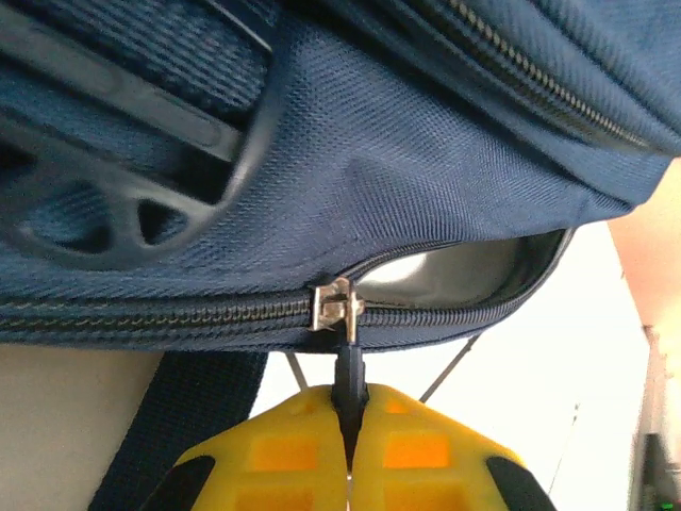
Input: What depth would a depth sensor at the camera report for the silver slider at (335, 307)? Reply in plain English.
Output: It's about 3.5 in away.
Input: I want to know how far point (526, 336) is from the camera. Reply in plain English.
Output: 9.9 in, roughly.
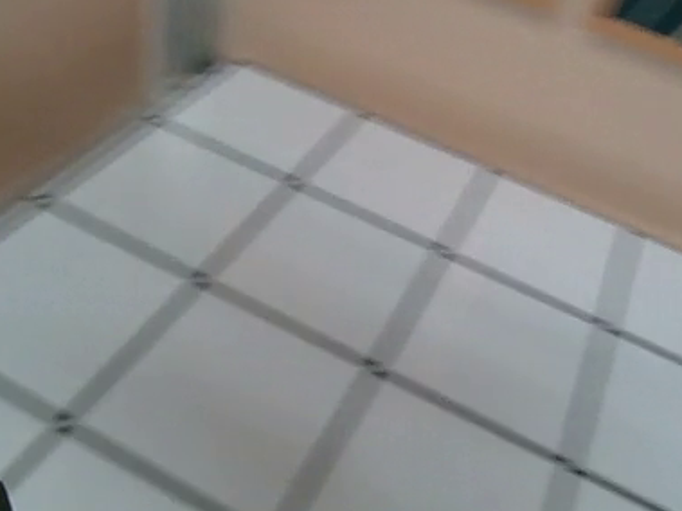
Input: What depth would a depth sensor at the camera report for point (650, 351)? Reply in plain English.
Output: It's about 15.2 in away.
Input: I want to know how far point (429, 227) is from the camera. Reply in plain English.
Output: 16.9 in, roughly.
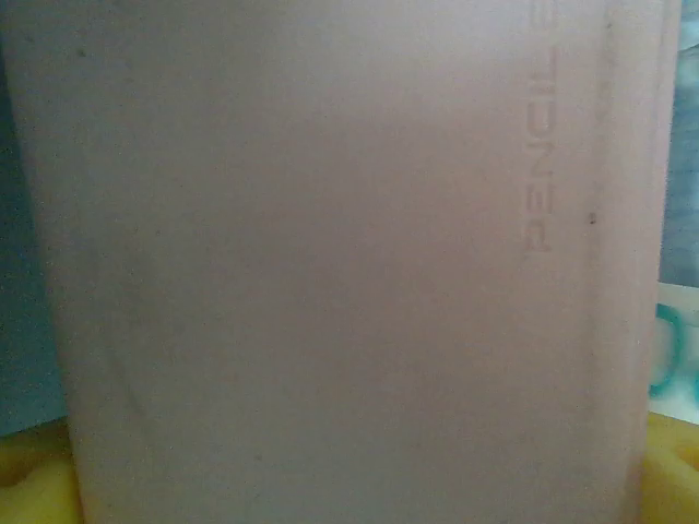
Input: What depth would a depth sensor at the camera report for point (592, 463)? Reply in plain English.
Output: It's about 2.5 in away.
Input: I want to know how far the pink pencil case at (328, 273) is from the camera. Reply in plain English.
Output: 2.3 in, roughly.
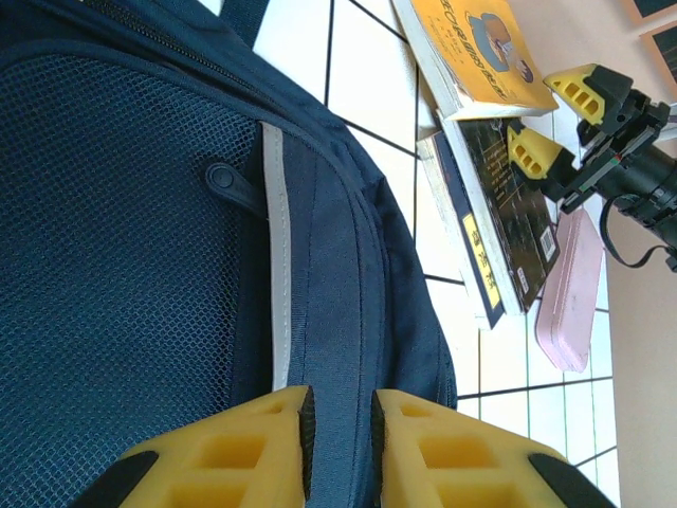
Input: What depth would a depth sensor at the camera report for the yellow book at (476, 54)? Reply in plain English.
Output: It's about 14.7 in away.
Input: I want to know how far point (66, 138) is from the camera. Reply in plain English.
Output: 5.3 in, roughly.
